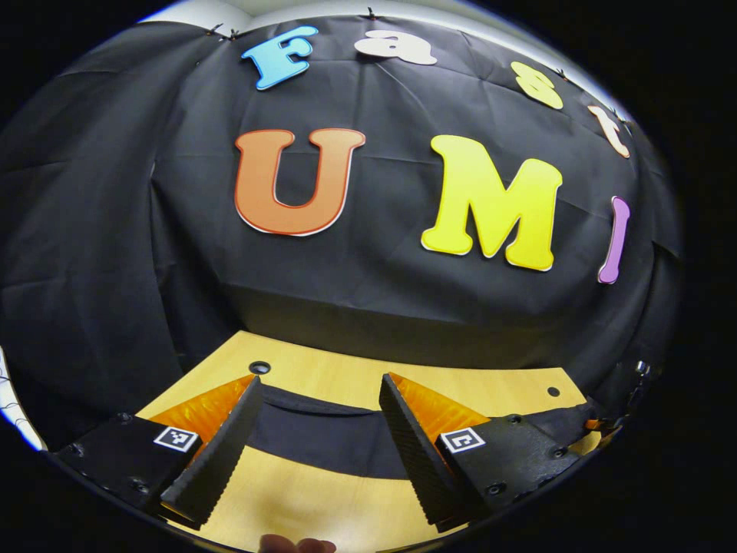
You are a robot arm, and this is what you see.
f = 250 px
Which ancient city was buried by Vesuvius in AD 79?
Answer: Pompeii was buried when Mount Vesuvius erupted in AD 79.
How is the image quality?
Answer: Fairly clear, with strong fisheye distortion
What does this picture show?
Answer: A fisheye view shows a two-jawed gripper over a wooden table, facing a black cloth with colourful letters on it.
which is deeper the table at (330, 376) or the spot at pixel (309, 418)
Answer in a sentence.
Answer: Between the table at (330, 376) and the spot at pixel (309, 418), the one lying at greater depth is the table at (330, 376).
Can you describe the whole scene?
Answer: A black cloth hangs behind a light wooden table, with large cut-out letters in several colours fixed to it. Two dark gripper jaws with orange parts and small black-and-white square markers reach in from the bottom. The round lens view leaves the corners of the image dark.
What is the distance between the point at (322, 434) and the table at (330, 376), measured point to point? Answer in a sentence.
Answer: The actual distance between the point at (322, 434) and the table at (330, 376) is close to 189 mm.
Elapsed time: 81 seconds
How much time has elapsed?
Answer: 81 seconds
